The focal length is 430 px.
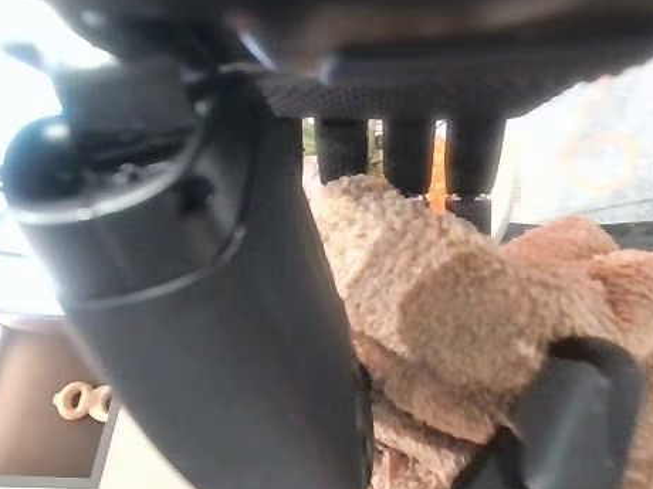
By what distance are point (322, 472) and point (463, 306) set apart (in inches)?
1.56

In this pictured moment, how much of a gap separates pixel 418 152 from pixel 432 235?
0.171ft

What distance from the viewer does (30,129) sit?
0.177ft

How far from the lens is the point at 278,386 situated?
0.220 ft

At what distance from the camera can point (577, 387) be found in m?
0.074

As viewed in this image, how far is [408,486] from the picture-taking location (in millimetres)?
96

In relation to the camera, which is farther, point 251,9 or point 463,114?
point 463,114

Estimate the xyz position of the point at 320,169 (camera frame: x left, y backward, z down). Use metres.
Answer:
(0.002, -0.132, -0.023)

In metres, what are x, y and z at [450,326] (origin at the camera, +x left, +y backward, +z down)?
(-0.024, -0.083, 0.016)

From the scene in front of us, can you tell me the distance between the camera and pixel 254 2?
1.85 inches

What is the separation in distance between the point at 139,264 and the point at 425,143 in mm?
96

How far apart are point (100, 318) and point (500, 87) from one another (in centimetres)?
6.3

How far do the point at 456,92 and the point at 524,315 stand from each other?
4.5cm

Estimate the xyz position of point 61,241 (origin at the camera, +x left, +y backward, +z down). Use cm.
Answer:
(3.0, -5.2, 0.0)

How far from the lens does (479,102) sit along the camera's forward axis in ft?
0.225

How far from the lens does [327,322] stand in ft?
0.234

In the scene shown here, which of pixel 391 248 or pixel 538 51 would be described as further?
pixel 391 248

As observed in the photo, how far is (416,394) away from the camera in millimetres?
89

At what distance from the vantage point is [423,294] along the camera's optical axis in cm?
8.3

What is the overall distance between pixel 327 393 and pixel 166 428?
25 millimetres

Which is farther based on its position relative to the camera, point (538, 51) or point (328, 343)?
point (328, 343)
